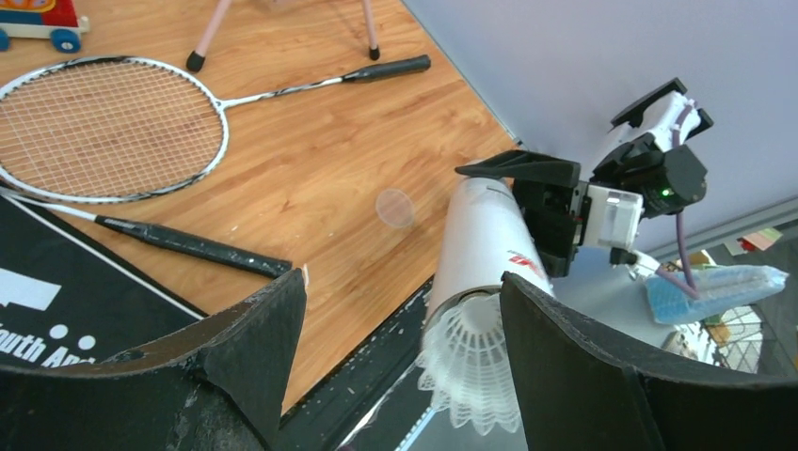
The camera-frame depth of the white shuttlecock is 18.0 centimetres.
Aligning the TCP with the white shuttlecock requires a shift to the right.
